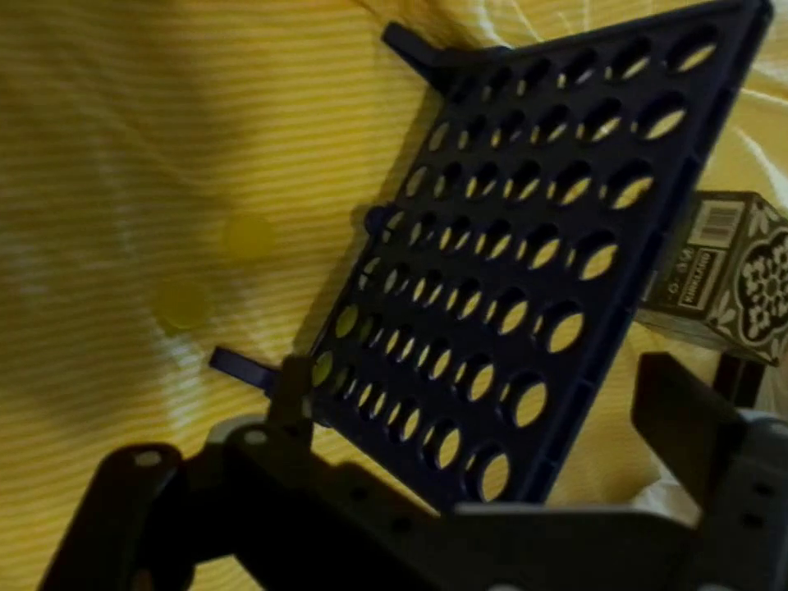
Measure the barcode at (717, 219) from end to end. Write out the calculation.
True size ≈ 4.0 cm
Endpoints: (708, 246), (724, 201)
Size in pixels = √((724 - 708)² + (246 - 201)²) = 48 px
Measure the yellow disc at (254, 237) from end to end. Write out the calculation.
True size ≈ 3.4 cm
Endpoints: (223, 237), (274, 237)
Size in pixels = 274 - 223 = 51 px
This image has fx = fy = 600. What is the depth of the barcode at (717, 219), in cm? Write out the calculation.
Distance from the camera = focal length × true size / size in pixels = 600 × 4.0 / 48 = 50.0 cm
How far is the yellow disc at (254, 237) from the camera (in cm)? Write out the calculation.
Distance from the camera = focal length × true size / size in pixels = 600 × 3.4 / 51 = 40.0 cm
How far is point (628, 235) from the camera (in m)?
0.25
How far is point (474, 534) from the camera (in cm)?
8.8
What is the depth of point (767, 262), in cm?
51.1
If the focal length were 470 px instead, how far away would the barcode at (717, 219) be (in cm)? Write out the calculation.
Distance from the camera = focal length × true size / size in pixels = 470 × 4.0 / 48 = 39.2 cm
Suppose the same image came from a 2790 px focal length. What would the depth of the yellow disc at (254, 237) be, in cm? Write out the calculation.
Distance from the camera = focal length × true size / size in pixels = 2790 × 3.4 / 51 = 186.0 cm
